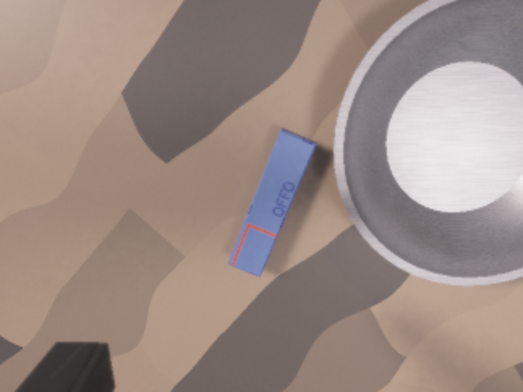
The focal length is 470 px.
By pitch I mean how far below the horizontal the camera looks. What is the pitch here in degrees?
About 77 degrees.

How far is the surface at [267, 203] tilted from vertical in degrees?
About 90 degrees.

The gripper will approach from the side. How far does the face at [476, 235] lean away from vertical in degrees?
About 51 degrees.

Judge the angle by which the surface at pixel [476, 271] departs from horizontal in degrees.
About 75 degrees.

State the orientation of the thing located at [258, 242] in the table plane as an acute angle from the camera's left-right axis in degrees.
About 68 degrees.

